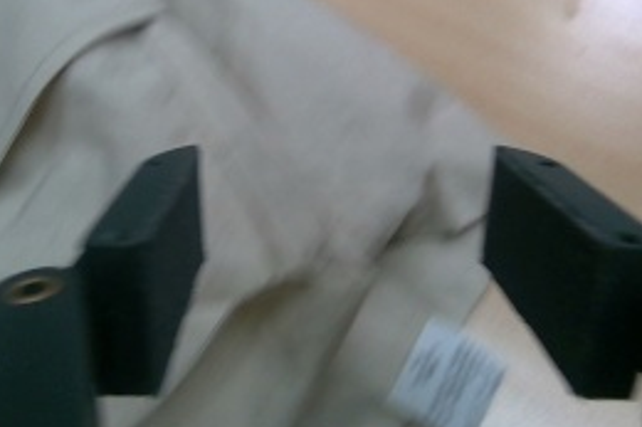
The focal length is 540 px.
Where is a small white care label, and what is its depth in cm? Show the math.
Position in the image: (450, 381)
Edge pixels: (406, 361), (490, 403)
Size in the image = √((490 − 406)² + (403 − 361)²) = 94 px
Real size ≈ 2.4 cm
Depth = focal length × real size / size in the image = 540 × 2.4 / 94 = 13.8 cm
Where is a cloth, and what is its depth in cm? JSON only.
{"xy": [50, 75], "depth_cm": 18.6}
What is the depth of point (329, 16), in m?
0.227
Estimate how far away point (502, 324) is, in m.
0.154
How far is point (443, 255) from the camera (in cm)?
16.8
